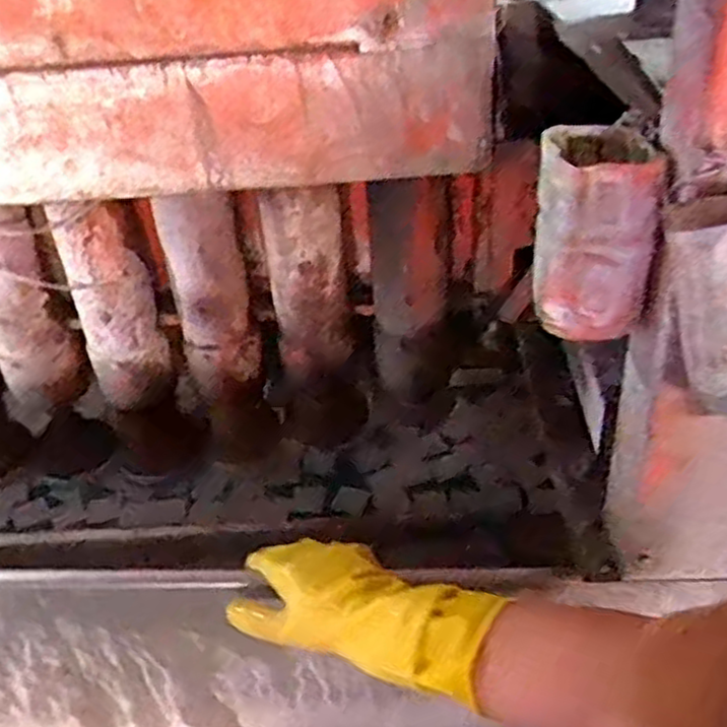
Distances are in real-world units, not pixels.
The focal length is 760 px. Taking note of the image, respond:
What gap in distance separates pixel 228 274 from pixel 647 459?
1.782 feet

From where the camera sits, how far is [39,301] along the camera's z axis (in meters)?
0.935

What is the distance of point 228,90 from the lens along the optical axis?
738 millimetres

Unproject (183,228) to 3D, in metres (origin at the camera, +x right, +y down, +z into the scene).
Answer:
(-0.205, -0.153, 0.869)

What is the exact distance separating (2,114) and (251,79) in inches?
9.80

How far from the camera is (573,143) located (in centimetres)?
52.4

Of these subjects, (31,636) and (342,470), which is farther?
(342,470)

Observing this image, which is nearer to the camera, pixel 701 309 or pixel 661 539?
pixel 701 309

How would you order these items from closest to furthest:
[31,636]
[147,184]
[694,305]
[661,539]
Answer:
[694,305] → [661,539] → [31,636] → [147,184]

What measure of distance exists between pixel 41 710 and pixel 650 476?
638mm

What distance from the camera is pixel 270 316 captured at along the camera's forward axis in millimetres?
966

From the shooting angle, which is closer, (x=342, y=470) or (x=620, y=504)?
(x=620, y=504)

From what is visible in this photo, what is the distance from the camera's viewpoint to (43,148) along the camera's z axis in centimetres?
77.0

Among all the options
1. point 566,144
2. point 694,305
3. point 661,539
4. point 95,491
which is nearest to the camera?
point 694,305

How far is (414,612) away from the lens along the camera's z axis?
1.814 feet

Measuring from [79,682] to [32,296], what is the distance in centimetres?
44.3

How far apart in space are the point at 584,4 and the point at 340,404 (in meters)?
0.559

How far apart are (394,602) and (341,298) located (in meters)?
0.425

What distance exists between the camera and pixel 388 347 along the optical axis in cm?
95.9

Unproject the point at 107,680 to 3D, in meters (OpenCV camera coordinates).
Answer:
(-0.250, 0.309, 0.745)

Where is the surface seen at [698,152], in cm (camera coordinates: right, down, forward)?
(18.7, -11.8, 42.6)

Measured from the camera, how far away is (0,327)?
93.7cm

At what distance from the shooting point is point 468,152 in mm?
778
